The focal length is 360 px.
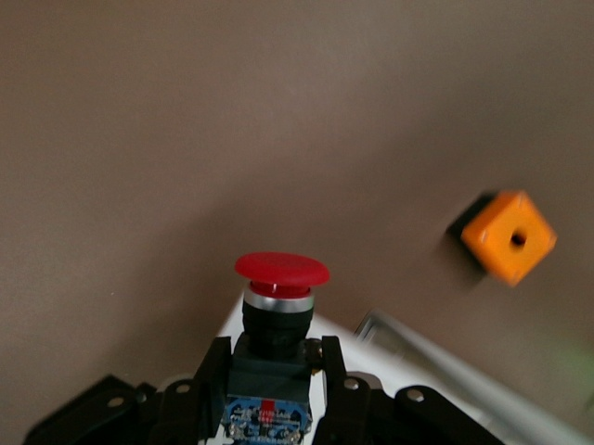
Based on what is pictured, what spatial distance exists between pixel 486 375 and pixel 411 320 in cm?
14.8

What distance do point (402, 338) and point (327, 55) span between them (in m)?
0.36

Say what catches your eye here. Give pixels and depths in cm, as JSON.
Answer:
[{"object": "red-capped button", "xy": [279, 316], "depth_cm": 13.8}]

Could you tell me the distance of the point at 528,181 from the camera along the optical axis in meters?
0.47

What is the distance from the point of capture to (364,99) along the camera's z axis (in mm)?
414

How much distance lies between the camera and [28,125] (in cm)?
36.0

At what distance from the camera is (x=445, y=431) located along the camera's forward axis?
0.09 meters

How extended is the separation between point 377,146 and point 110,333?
0.37 m

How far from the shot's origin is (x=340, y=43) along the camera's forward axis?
40.0 centimetres

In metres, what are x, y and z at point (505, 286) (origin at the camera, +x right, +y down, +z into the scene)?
(0.278, 0.085, 0.481)

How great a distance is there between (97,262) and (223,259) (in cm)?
13.4

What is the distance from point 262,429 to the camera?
0.460ft

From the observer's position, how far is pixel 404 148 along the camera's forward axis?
43.0 cm

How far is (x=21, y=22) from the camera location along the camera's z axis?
13.66 inches

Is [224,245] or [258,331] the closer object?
[258,331]

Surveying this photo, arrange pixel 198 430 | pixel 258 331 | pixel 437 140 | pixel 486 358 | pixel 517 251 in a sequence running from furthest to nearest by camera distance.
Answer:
pixel 486 358 → pixel 437 140 → pixel 517 251 → pixel 258 331 → pixel 198 430

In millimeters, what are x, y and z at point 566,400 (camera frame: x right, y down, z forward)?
(395, 260, 526)

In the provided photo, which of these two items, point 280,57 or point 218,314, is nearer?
point 280,57
